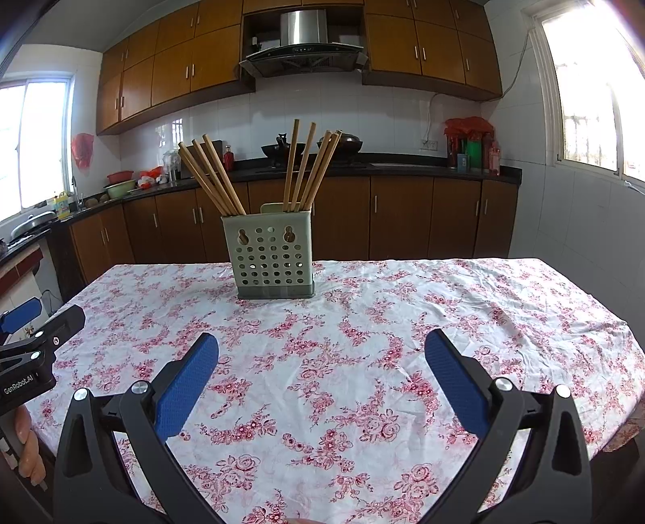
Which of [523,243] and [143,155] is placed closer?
[523,243]

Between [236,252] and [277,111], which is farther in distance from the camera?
[277,111]

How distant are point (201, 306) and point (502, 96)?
232.7 centimetres

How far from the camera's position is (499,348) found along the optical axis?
0.25 m

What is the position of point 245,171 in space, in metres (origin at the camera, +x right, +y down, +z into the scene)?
(-0.554, -0.650, 1.659)

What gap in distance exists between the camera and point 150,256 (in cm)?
165.9

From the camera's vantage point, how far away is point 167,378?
0.229ft

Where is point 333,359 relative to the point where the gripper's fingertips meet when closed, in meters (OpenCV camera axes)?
(0.013, 0.076, 0.143)

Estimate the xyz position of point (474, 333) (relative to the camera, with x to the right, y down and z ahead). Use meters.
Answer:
(0.209, 0.099, 0.285)

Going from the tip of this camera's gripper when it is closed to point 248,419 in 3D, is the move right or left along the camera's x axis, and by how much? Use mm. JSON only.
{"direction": "left", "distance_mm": 71}

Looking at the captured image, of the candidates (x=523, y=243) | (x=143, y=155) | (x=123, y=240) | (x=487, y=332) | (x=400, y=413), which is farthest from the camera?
(x=143, y=155)

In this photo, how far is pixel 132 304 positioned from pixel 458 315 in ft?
1.87

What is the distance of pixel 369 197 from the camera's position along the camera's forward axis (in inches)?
57.54

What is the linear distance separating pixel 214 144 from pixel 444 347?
2.21 meters

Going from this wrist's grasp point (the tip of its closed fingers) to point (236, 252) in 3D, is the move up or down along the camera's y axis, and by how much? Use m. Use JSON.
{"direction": "up", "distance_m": 0.051}

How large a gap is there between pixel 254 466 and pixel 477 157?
218.4cm

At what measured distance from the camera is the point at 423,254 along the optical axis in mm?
1599

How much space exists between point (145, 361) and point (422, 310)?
40.5 centimetres

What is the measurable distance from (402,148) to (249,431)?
2.11m

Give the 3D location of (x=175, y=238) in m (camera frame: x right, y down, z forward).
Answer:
(-1.067, -0.175, 1.586)

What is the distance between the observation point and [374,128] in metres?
1.78

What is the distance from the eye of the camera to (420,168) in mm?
1491

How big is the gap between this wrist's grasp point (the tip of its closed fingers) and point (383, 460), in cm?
14.1

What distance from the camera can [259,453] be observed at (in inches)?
6.38

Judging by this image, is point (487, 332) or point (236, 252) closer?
point (487, 332)

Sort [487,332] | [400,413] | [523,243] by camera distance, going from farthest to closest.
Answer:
[523,243], [487,332], [400,413]

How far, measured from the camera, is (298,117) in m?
1.76
